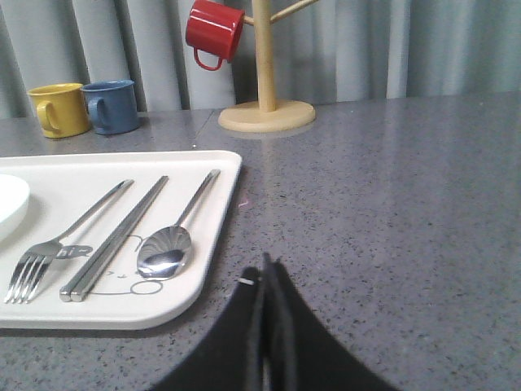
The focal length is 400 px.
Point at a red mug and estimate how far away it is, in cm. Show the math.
Pixel: (213, 30)
Edges: (185, 28), (238, 44)
Apparent size = sqrt((238 - 185)**2 + (44 - 28)**2) = 55 px
Actual size ~ 7.4 cm
Depth = focal length * actual size / apparent size = 400 * 7.4 / 55 = 53.8 cm
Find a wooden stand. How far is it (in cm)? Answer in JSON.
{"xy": [266, 110], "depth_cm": 60.9}
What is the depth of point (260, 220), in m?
0.332
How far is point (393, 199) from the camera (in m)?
0.348
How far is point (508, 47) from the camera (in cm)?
64.3
